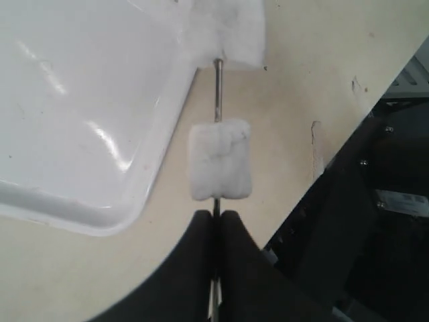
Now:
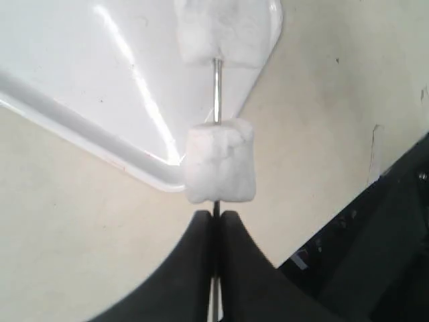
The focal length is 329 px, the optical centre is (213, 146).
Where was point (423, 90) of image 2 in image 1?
[353, 81]
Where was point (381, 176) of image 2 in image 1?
[325, 168]
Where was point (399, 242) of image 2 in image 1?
[353, 228]
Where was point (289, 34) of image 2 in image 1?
hidden
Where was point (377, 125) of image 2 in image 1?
[314, 122]
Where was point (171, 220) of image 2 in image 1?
[114, 264]
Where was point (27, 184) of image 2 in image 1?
out of view
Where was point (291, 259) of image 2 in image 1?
hidden
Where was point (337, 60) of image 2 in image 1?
[265, 67]
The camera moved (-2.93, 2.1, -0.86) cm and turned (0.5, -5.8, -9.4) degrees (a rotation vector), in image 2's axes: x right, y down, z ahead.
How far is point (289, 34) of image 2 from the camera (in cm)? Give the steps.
Match in image 1: hidden, so can't triangulate
Depth by eye ≈ 31.6 cm
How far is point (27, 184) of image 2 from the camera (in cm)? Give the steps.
Match in image 1: out of view, so can't triangulate
Depth by eye ≈ 22.0 cm
